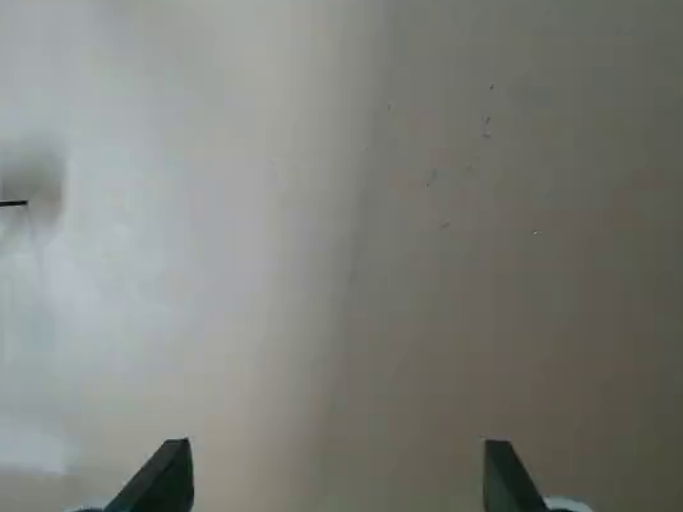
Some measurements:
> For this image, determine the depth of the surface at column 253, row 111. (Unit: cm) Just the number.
60.3
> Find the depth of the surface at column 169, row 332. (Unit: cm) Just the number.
65.3
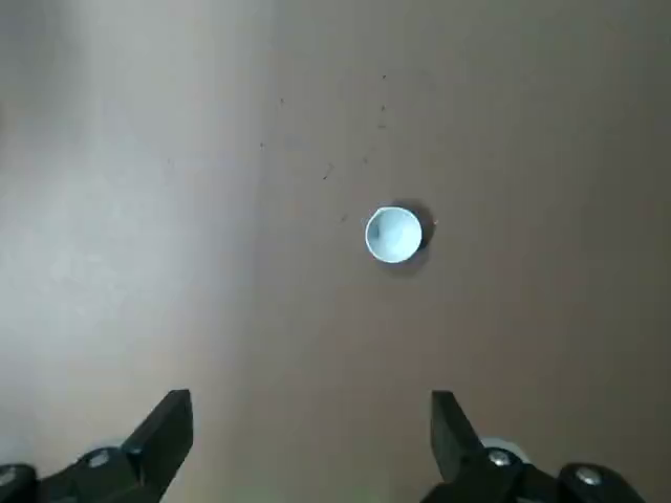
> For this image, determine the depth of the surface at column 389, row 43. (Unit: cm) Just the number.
45.3
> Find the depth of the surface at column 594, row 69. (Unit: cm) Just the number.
45.2
